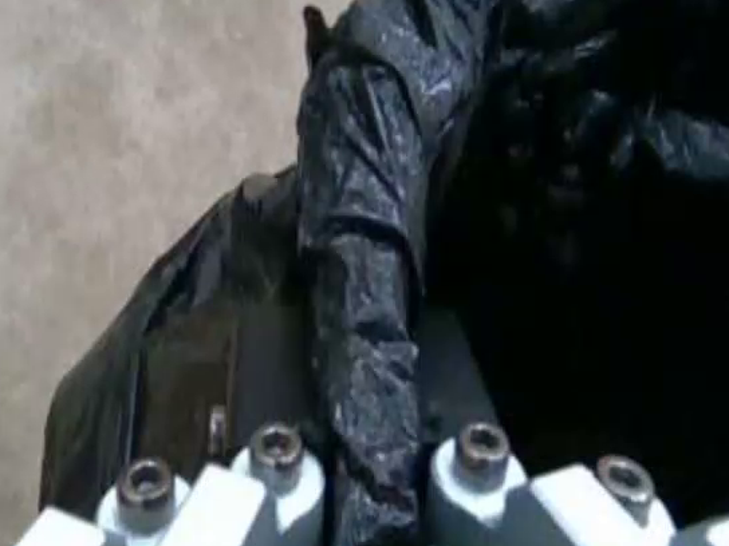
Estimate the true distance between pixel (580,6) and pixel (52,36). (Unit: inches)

22.3

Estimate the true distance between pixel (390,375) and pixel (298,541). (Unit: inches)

0.9

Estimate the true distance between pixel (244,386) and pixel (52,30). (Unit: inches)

24.0

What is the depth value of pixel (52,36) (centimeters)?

59.9

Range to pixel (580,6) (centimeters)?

17.3

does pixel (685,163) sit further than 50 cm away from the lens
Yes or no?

No

